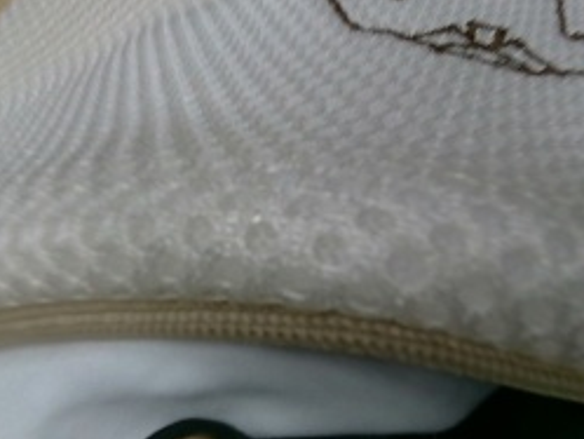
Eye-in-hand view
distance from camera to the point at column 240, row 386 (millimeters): 67
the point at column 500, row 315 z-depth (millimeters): 60
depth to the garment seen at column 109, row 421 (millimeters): 71
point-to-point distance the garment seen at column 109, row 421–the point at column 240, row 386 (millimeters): 19
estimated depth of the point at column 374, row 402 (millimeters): 65
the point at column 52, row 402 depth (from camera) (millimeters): 73
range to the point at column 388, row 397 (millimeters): 65
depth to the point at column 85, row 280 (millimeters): 71
